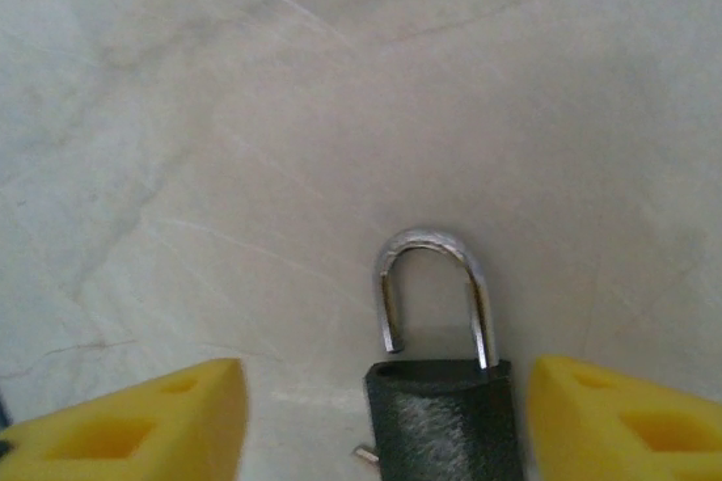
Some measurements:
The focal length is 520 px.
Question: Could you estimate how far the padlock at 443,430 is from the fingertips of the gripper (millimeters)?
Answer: My estimate: 16 mm.

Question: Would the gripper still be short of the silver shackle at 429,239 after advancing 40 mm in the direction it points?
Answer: No.

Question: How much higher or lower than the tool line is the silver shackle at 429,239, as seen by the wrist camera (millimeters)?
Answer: The silver shackle at 429,239 is 14 mm up.

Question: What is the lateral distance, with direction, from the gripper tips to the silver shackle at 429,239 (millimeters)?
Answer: About 9 mm to the right.

